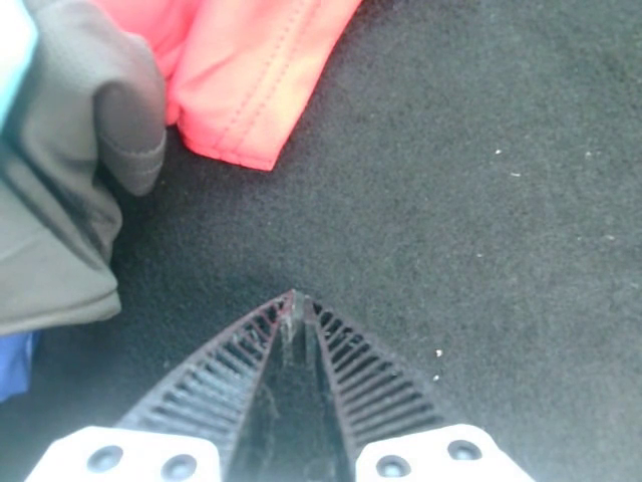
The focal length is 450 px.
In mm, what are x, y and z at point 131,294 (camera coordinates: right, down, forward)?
(-75, 20, 171)

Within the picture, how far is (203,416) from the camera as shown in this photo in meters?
0.090

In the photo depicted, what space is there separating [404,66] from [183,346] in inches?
5.20

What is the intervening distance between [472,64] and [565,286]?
0.085 m

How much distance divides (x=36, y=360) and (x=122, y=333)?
0.036 m

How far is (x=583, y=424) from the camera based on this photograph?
14.5cm

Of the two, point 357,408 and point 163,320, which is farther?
point 163,320

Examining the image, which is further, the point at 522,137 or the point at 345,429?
the point at 522,137

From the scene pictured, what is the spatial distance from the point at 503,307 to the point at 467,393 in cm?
3.1

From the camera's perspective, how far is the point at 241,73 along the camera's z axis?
159 millimetres

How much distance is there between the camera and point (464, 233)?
0.520ft

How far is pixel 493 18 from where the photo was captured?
6.54 inches

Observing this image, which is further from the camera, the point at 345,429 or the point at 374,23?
the point at 374,23

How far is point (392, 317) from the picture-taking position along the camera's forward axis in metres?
0.157

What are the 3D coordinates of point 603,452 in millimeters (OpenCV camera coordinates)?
(86, 67, 143)

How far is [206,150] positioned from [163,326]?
67 millimetres

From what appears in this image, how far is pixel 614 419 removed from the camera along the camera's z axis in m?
0.144

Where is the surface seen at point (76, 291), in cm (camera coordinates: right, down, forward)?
(-7.2, 1.4, 12.8)

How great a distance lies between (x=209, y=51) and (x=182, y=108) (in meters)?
0.022

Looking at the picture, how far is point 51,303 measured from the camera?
122 mm

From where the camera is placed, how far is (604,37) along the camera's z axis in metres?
0.159
